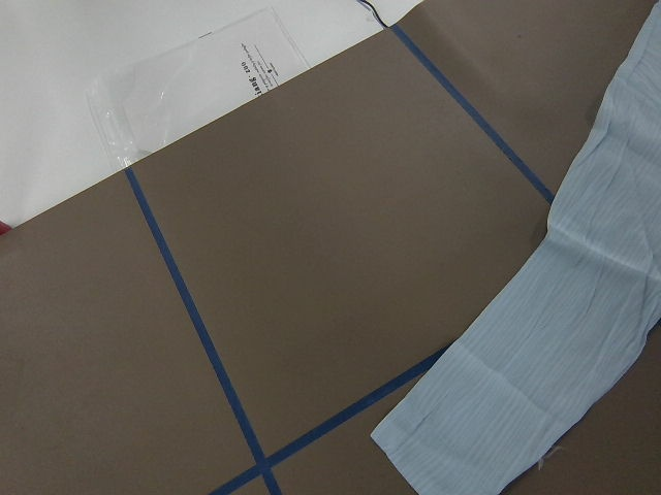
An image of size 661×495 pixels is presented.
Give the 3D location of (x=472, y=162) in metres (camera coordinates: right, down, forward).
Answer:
(0.164, -0.102, 0.557)

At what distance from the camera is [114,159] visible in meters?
0.75

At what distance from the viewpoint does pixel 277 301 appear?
521 mm

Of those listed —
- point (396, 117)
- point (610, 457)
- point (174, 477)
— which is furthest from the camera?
point (396, 117)

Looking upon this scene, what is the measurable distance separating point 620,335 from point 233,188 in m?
0.44

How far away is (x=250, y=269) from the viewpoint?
53.9 cm

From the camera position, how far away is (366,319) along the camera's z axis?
502 mm

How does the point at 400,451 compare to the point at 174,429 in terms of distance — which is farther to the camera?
the point at 174,429

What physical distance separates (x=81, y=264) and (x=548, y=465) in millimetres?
539

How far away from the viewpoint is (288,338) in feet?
1.65

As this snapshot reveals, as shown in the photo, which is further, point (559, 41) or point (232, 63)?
point (232, 63)

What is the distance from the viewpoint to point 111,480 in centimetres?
47.1

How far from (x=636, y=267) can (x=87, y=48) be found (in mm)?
909

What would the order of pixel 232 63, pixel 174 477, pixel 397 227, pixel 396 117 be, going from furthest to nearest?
pixel 232 63 → pixel 396 117 → pixel 397 227 → pixel 174 477

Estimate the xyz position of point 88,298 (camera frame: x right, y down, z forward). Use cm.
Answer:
(-27.7, 5.5, 54.9)

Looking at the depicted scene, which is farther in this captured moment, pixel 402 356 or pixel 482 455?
pixel 402 356

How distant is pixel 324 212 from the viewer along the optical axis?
0.56 meters

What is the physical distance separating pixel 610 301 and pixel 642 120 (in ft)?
0.75

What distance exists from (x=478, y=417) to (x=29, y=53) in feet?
3.13

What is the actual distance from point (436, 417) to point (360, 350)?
0.315ft

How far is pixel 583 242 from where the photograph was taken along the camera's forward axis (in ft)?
1.65

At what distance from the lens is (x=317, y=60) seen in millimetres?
777

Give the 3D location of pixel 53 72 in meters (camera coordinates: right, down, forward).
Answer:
(-0.488, -0.312, 0.840)
